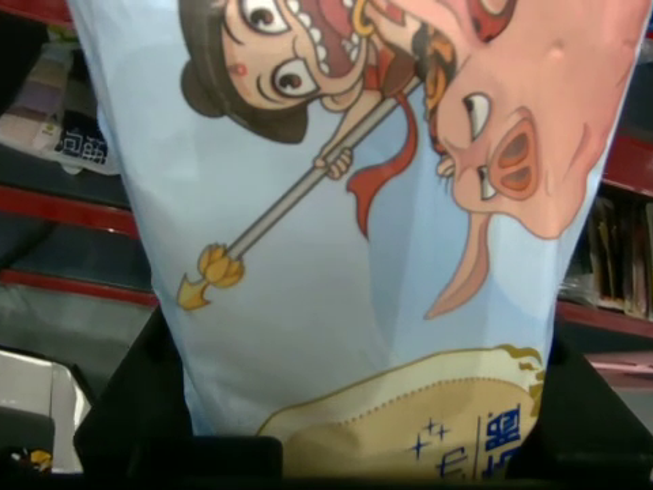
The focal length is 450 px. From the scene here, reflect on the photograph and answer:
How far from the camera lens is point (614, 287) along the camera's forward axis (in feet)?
2.774

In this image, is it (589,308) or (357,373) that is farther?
(589,308)

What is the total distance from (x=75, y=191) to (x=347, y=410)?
2.108 feet

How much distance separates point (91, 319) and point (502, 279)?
1.080 m

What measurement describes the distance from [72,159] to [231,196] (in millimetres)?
614

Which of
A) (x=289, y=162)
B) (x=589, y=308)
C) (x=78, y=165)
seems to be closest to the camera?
(x=289, y=162)

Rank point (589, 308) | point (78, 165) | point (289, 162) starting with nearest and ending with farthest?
point (289, 162), point (78, 165), point (589, 308)

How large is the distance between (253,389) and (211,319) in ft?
0.045

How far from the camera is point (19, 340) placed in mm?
932

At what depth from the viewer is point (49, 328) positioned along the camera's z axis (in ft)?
3.121

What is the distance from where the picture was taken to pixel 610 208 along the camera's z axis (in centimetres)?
89.9

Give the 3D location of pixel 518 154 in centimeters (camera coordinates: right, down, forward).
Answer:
(2.6, -1.2, 6.2)

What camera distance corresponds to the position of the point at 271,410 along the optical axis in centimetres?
7.1

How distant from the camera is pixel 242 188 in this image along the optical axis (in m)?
0.059

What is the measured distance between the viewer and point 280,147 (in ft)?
0.189

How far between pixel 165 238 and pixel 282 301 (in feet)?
0.062

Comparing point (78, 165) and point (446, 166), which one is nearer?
point (446, 166)

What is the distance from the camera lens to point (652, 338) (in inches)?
35.51

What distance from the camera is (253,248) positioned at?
62 mm

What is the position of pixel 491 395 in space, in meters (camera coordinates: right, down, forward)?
(0.026, 0.024, 0.072)

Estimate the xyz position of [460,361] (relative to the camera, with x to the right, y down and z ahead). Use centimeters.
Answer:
(2.0, 1.8, 7.0)

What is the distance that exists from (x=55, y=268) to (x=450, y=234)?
1049mm

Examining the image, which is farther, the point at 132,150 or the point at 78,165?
the point at 78,165
